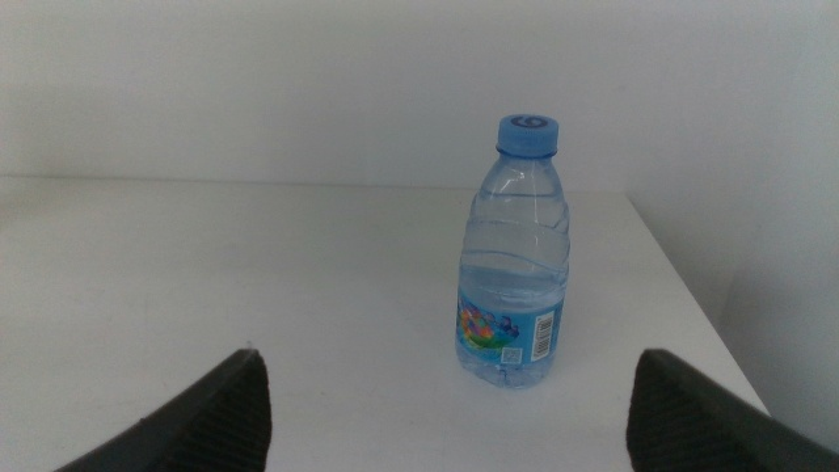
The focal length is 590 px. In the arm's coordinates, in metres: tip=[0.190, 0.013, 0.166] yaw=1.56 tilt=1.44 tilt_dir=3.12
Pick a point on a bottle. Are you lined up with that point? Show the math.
Bottle: pixel (514, 256)
Where the gripper would land if it went straight down: below the image
Offset right in the image ~ 0.051 m
Offset up in the image ~ 0.197 m
Image right, in the arm's axes = (cos(yaw), sin(yaw)) = (cos(1.56), sin(1.56)) = (0.011, 1.000)
Image up, in the arm's axes = (-sin(yaw), cos(yaw)) = (-1.000, 0.011)
Move = offset right * image right + offset up * image up = 0.051 * (0.011, 1.000) + 0.197 * (-1.000, 0.011) = (-0.196, 0.053) m
New position = tip + move = (0.190, 0.013) + (-0.196, 0.053) = (-0.006, 0.066) m
Length of the move = sqrt((-0.196)**2 + 0.053**2) = 0.203 m
Lined up (within 0.02 m)? 0.203 >= 0.02, so no
